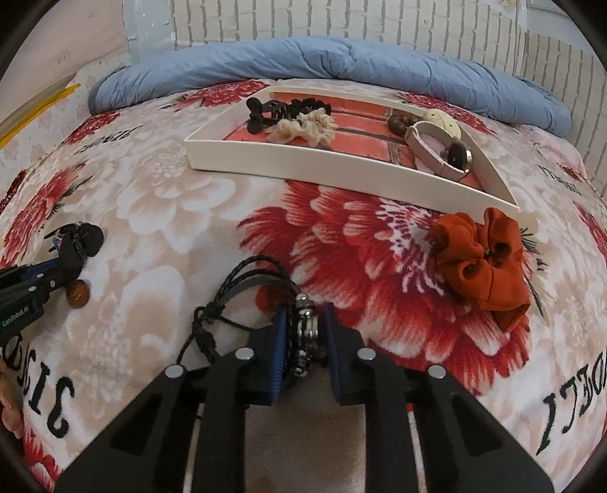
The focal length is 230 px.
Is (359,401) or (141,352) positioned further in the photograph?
(141,352)

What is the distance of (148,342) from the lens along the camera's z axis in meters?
0.105

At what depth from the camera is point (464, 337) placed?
111 mm

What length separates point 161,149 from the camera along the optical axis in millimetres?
246

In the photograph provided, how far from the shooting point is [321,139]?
22.1 cm

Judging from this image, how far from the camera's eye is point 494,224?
4.85 inches

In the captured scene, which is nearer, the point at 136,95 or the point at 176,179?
the point at 176,179

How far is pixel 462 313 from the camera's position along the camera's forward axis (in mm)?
122

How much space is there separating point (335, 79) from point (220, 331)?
0.689 metres

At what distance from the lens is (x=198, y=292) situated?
0.128 metres

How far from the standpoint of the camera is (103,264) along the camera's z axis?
135 millimetres

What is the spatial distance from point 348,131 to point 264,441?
0.319 m

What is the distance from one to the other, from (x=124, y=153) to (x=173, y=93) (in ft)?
1.544

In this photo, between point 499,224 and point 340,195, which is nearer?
point 499,224

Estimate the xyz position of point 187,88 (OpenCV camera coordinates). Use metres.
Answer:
(-0.363, -0.502, 0.534)

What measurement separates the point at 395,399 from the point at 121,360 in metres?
0.143

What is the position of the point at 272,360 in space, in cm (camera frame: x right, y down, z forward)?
(-1.1, 3.9, 7.4)
